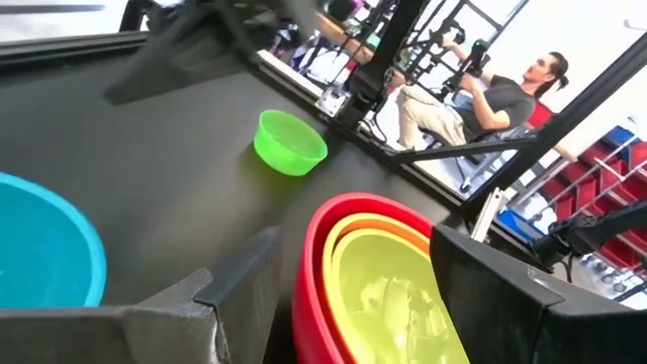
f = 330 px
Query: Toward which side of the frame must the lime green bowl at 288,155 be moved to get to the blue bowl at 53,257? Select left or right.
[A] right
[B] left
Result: [B]
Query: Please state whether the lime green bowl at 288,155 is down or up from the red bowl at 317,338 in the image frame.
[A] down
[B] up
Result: [B]
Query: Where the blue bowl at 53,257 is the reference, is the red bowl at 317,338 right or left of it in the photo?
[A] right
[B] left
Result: [A]
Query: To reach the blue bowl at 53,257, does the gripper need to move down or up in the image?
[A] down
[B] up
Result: [A]
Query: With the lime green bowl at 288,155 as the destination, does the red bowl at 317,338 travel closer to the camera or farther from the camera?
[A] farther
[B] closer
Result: [A]
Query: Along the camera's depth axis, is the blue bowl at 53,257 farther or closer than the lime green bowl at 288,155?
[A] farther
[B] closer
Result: [B]
